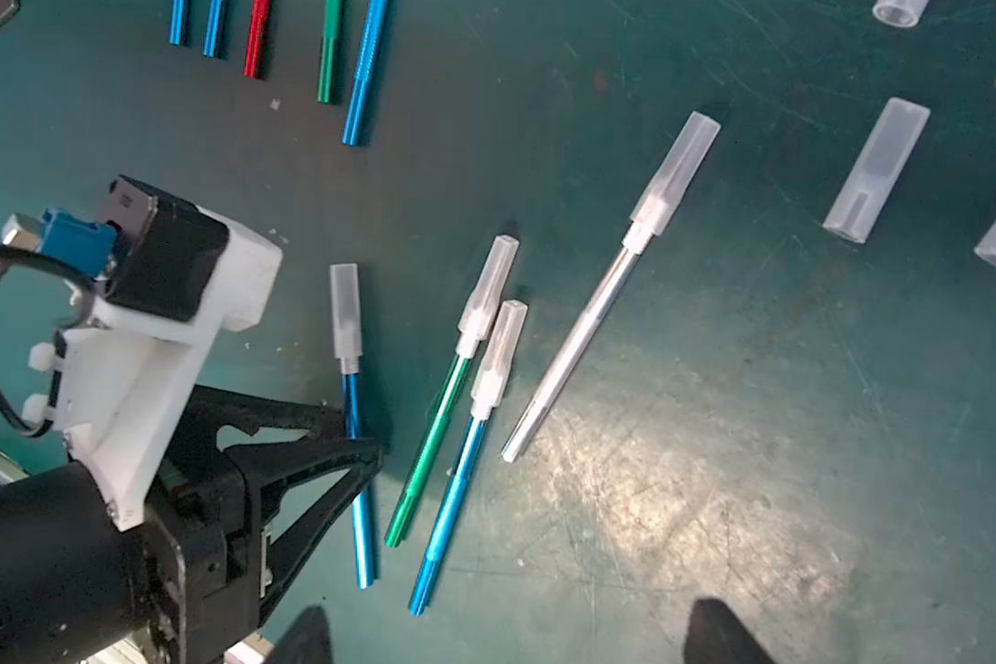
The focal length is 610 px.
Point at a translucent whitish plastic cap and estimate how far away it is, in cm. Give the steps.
Pixel: (499, 355)
Edge pixels: (478, 418), (517, 300)
Size in the image = √((517 − 478)² + (418 − 300)²) = 124 px
Physical size ≈ 4.8 cm
Depth = focal length × physical size / size in the image = 610 × 4.8 / 124 = 23.6 cm
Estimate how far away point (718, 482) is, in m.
0.22
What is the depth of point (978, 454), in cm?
18.3
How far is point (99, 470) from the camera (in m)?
0.19
